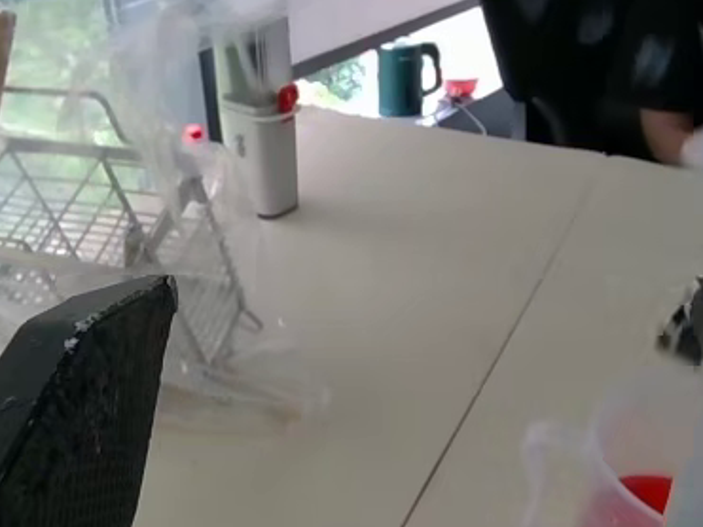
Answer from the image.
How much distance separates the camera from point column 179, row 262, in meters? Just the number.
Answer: 0.407
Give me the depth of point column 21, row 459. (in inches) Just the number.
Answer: 2.4
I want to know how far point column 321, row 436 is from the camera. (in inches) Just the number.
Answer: 17.4
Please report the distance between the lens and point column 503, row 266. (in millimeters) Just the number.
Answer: 601
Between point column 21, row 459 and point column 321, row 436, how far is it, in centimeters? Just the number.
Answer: 39.0
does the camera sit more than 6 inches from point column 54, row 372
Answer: Nope.
